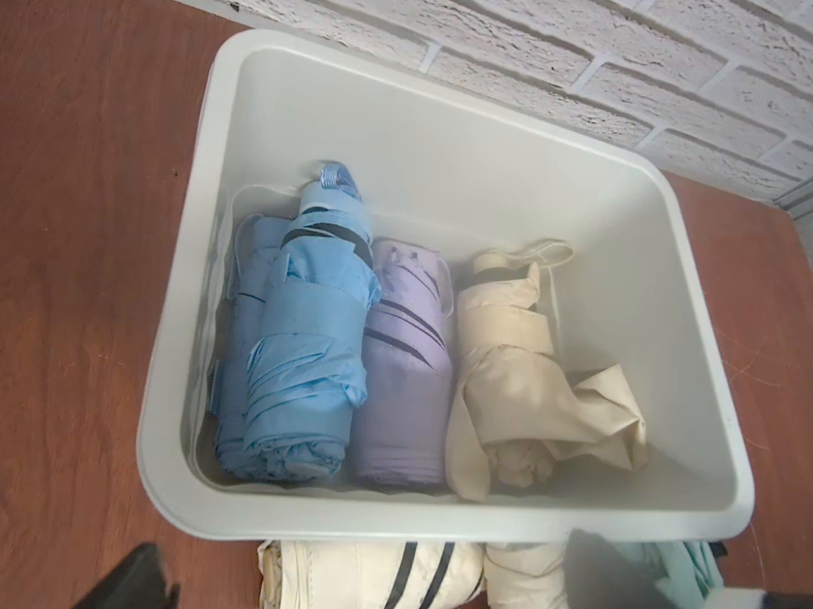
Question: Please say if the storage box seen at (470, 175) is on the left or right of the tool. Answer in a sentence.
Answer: It's right for the storage box seen at (470, 175).

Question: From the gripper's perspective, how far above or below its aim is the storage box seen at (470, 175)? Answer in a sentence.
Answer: You need 0.5 cm up.

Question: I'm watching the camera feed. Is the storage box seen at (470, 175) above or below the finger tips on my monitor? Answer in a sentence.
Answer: The storage box seen at (470, 175) appears above the finger tips in the frame.

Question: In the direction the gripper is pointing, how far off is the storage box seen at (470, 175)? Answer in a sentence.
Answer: It's 25.9 cm.

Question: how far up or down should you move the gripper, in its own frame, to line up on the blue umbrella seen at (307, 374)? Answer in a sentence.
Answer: Move the gripper 5.2 cm down.

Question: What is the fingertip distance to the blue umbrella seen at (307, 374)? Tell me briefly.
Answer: My estimate: 14.0 cm.

